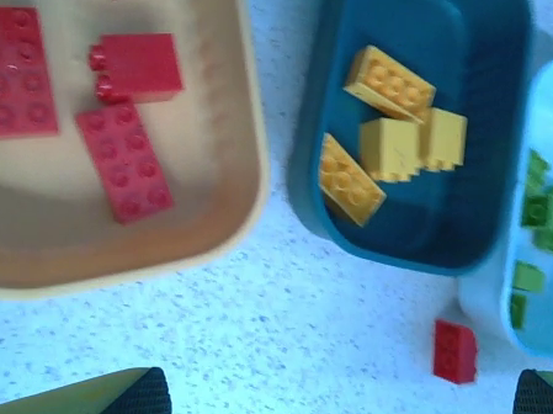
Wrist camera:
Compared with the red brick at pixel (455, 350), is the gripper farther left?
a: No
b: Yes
b

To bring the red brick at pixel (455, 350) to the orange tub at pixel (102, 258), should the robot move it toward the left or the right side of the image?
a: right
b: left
b

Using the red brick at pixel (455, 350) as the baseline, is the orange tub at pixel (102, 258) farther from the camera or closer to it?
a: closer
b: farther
a

